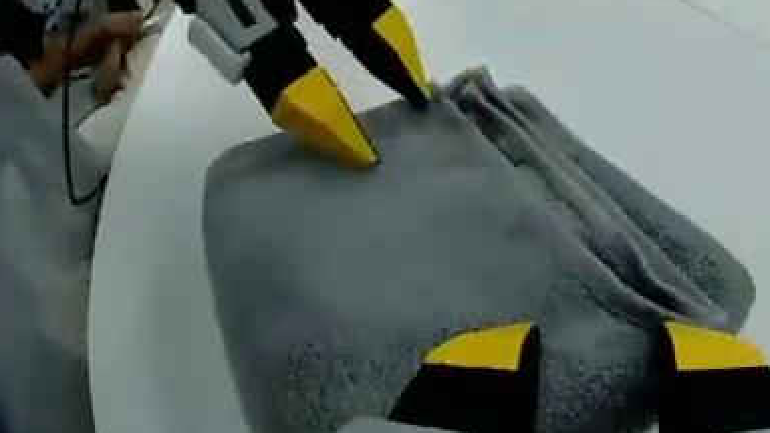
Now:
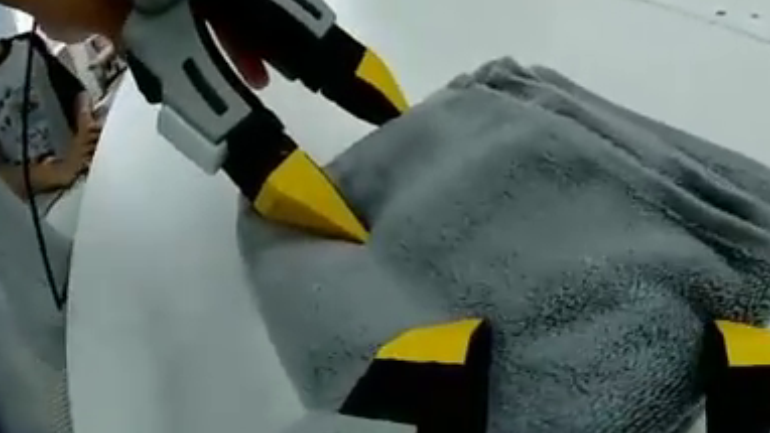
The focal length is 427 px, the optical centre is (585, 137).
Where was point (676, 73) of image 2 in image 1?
[721, 97]
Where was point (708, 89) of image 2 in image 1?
[749, 120]
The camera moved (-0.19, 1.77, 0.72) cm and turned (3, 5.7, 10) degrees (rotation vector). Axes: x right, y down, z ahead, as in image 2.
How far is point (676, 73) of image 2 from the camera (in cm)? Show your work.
Match in image 1: (721, 97)
Lens distortion: small
Without the rotation = (721, 97) rotated by (-3, -5.7, -10) degrees = (668, 101)
Disparity in y = 101 − 73 = 28 px
Pixels from centre = 101 − 137 = -36 px
Depth = (focal length × move down − pixels from centre × move ahead) / disparity = (427 × 1.77 − (-36) × 0.72) / 28 = (755.79 − (-25.92)) / 28 = 781.71 / 28 = 27.9 cm
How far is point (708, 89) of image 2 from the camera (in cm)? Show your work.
Match in image 1: (749, 120)
Lens distortion: too large to triangulate
Depth ≈ 27.0 cm
